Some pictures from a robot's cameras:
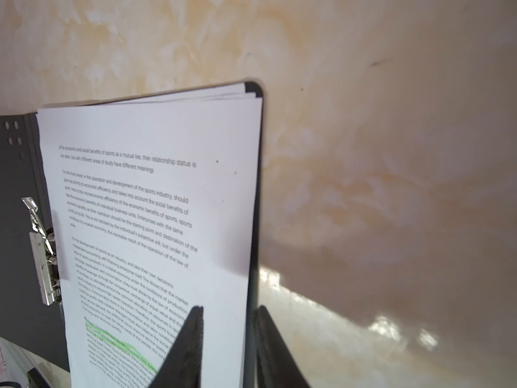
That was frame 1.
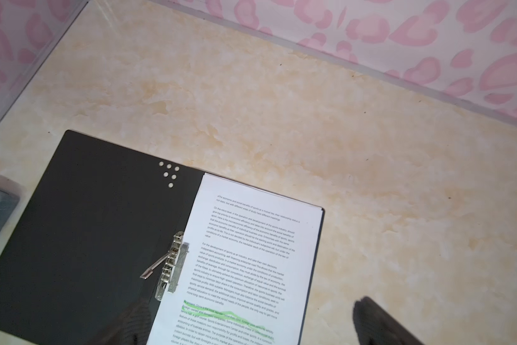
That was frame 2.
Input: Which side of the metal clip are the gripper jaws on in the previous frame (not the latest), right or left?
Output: right
